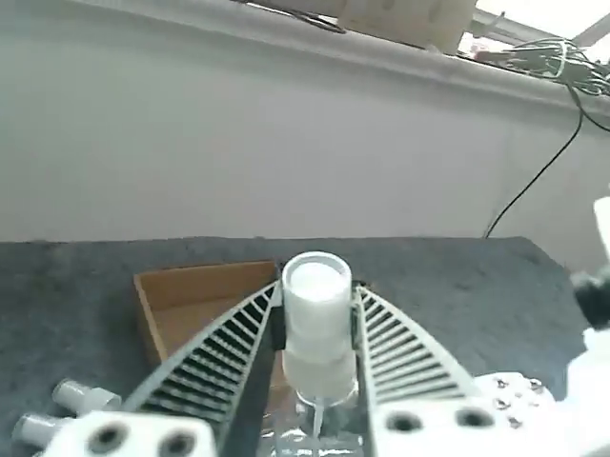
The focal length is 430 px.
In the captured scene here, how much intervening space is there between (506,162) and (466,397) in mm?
641

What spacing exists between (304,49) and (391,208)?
0.879 ft

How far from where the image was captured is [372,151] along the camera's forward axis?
552mm

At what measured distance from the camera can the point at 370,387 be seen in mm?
88

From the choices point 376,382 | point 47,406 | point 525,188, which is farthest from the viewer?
point 525,188

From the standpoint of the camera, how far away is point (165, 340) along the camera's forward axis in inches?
14.16

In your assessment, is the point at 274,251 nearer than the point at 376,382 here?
No

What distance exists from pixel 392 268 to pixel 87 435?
509 millimetres

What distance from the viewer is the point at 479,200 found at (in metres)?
0.67

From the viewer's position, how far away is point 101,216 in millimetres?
471

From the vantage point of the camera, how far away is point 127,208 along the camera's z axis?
1.565 ft

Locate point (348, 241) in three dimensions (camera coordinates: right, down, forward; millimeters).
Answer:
(61, 17, 602)

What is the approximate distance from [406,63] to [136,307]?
1.218 feet

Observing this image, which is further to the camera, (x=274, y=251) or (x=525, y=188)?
(x=525, y=188)

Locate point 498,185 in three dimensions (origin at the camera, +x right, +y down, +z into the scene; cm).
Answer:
(30.0, -6.8, 66.8)

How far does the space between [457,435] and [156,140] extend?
0.44 m

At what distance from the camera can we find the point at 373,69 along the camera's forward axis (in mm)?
485

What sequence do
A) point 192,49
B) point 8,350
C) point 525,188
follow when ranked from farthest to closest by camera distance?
point 525,188 > point 192,49 > point 8,350

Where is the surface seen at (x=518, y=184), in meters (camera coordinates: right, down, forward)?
(0.337, -0.071, 0.682)

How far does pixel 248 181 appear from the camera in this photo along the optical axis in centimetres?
51.4

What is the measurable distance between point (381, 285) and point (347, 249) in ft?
0.27

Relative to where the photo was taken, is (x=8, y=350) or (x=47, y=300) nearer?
(x=8, y=350)

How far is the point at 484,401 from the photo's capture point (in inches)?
3.16
